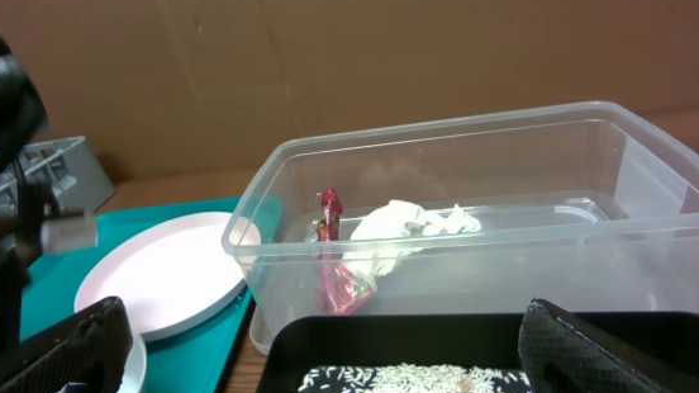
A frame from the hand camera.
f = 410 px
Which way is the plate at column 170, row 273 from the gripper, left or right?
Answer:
left
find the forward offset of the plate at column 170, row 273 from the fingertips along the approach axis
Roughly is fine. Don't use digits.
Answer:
twenty-seven centimetres
